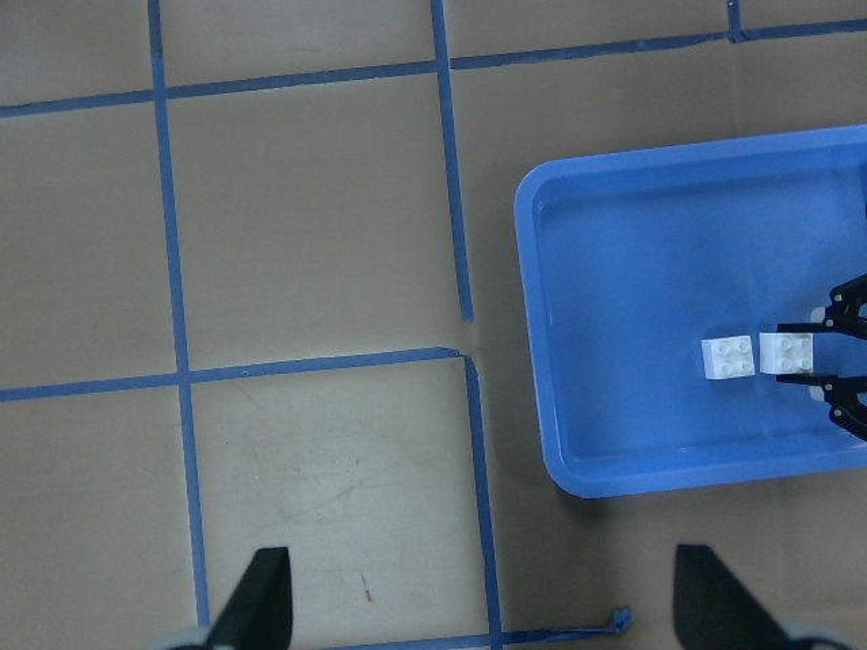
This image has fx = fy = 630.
Depth-wise, along the approach, the block at pixel <726, 355> lies in front of the fingers by 0.343 m.
The off-center distance of the block at pixel <726, 355> from the gripper centerline is 0.215 m right.
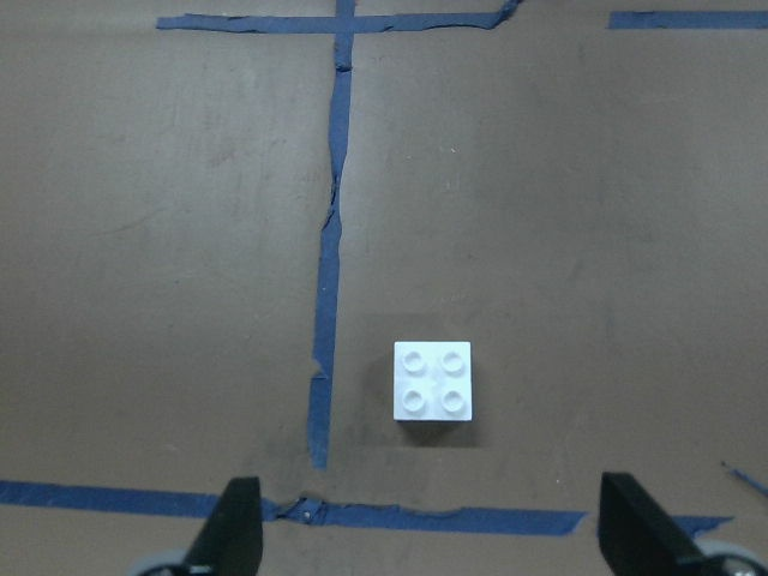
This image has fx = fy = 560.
Depth-wise, along the approach, the block lies in front of the fingers by 0.071 m.
The off-center distance of the block from the gripper centerline is 0.007 m right.
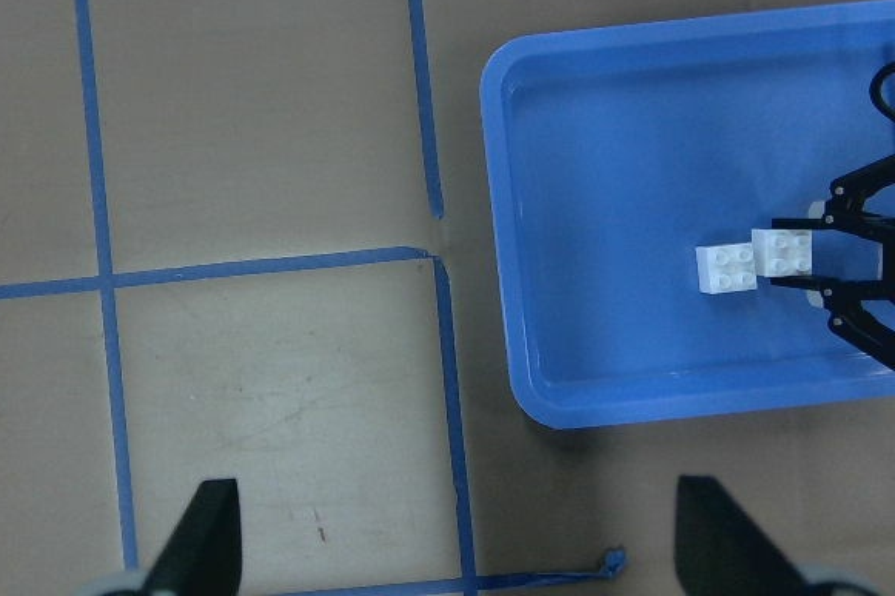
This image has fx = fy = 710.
Depth-wise, along the approach, the block at pixel <726, 265> lies in front of the fingers by 0.333 m.
The off-center distance of the block at pixel <726, 265> from the gripper centerline is 0.205 m right.
